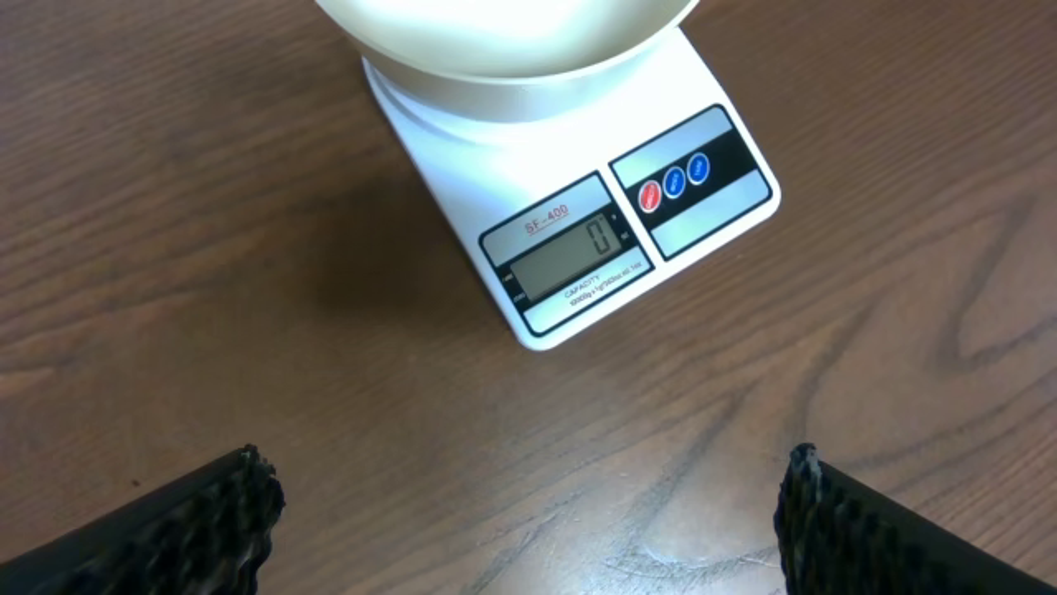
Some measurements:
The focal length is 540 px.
estimated width of the display located at (588,242): 2 cm
the display located at (588,242) measured length: 5 cm
